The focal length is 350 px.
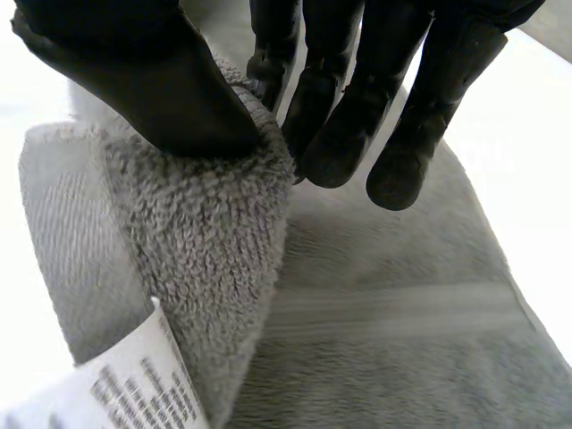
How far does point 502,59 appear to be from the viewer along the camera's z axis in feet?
1.778

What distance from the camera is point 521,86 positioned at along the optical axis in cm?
50.7

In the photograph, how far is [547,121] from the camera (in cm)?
46.2

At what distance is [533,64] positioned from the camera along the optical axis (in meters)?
0.547

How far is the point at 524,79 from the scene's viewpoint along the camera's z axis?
51.8cm

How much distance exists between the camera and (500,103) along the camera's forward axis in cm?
47.6

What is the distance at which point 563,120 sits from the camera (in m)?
0.466
